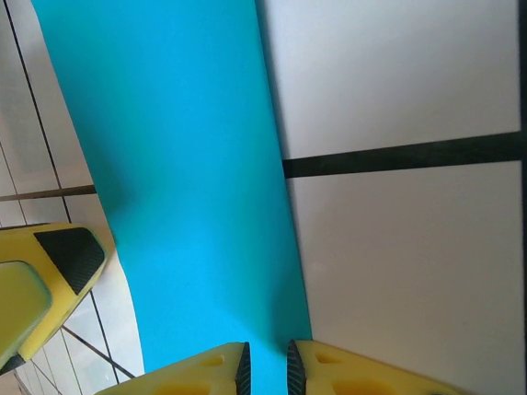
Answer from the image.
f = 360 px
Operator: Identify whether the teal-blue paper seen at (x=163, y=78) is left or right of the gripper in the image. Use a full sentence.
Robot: Horizontally, the teal-blue paper is offset from the gripper to the left.
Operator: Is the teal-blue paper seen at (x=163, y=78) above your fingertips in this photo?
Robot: Yes.
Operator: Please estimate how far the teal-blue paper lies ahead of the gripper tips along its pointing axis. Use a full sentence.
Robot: Ignoring sideways offset, the teal-blue paper is ahead of the fingertips along the gripper's axis by 1.5 inches.
